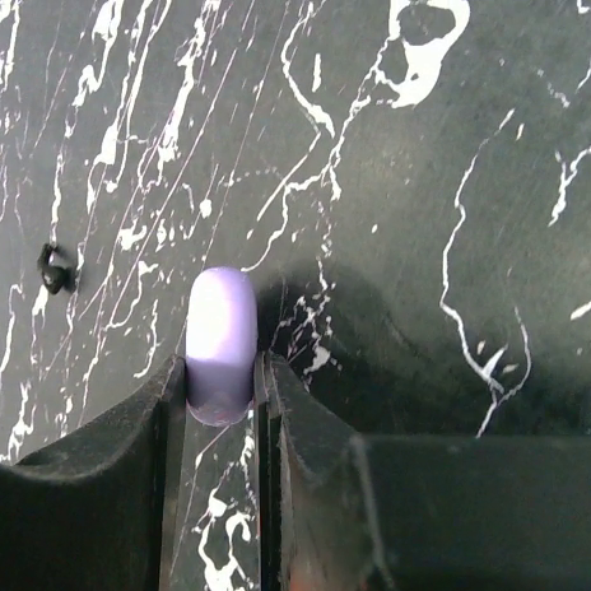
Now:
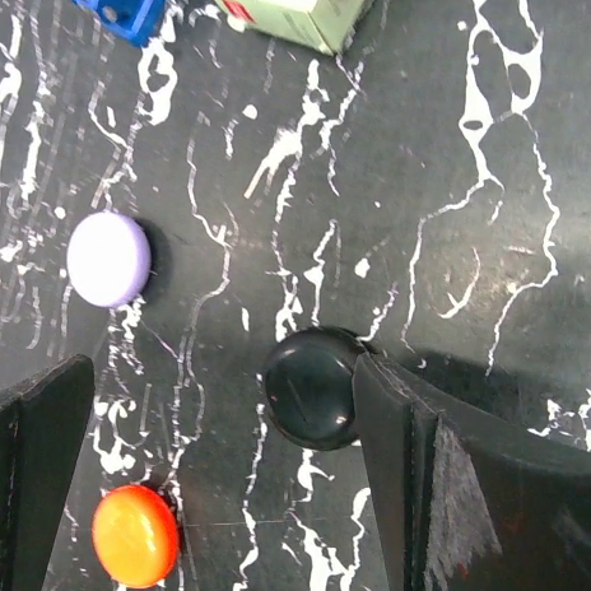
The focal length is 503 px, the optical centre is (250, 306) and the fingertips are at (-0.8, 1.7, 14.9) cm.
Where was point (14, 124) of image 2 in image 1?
[160, 48]
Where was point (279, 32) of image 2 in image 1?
out of view
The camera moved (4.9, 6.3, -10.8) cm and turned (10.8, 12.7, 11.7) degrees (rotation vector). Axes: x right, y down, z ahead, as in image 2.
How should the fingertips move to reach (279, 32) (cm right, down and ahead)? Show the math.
Same point in image 1: out of view, so can't triangulate
Depth by eye ≈ 20.8 cm
Right of the camera ≈ 1.2 cm
Down from the camera ≈ -11.5 cm
From the fingertips = (right, down, depth) − fingertips = (1.2, -11.5, 20.8) − (-0.8, 1.7, 14.9) = (2.0, -13.2, 5.9) cm
Would the fingertips close on that exact spot? no
